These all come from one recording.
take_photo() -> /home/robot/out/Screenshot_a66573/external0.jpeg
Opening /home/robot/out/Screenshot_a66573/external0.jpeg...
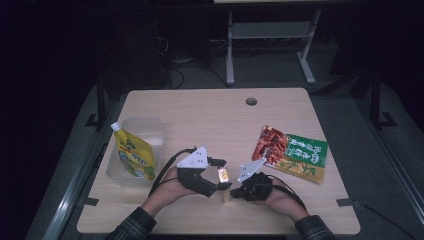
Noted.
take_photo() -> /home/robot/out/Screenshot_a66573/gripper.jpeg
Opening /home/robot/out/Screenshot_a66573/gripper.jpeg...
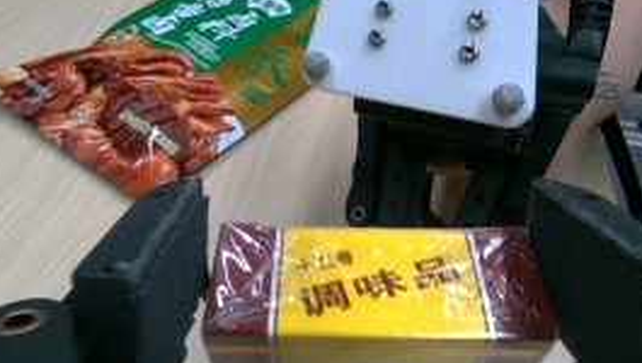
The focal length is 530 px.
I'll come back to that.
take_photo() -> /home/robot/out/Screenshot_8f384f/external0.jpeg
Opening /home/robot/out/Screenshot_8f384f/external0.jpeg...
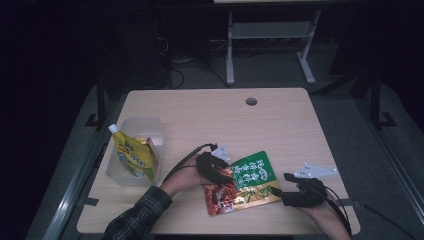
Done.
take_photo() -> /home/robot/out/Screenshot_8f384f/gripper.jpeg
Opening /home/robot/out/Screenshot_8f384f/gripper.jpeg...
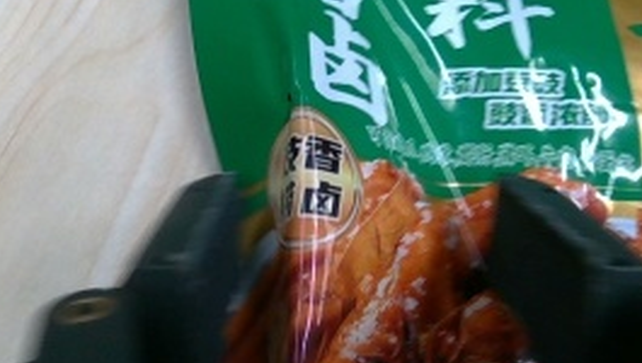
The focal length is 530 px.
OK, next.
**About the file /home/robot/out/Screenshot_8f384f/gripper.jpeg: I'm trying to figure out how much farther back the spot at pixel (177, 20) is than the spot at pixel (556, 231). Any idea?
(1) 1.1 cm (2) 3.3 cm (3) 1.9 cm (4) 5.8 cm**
(4) 5.8 cm

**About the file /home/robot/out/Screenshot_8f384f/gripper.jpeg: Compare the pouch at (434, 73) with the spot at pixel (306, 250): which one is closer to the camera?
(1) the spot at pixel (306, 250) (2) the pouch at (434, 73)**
(1) the spot at pixel (306, 250)

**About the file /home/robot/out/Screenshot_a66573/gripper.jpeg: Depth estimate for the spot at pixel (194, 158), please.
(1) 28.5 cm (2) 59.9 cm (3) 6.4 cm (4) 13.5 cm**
(1) 28.5 cm

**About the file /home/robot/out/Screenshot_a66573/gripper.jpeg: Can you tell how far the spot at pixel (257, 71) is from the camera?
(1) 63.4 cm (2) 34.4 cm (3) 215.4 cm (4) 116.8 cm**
(2) 34.4 cm

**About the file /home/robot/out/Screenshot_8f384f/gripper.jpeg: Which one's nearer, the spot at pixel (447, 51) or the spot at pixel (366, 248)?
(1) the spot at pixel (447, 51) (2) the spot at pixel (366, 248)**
(2) the spot at pixel (366, 248)

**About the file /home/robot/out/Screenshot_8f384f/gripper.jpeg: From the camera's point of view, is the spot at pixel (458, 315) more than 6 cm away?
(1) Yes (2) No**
(1) Yes

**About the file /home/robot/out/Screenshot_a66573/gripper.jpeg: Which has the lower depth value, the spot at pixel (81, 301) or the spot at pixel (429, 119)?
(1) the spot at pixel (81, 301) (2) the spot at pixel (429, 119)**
(1) the spot at pixel (81, 301)

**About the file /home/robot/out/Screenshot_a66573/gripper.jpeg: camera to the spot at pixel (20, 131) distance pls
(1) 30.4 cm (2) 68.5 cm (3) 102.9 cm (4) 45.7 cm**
(1) 30.4 cm

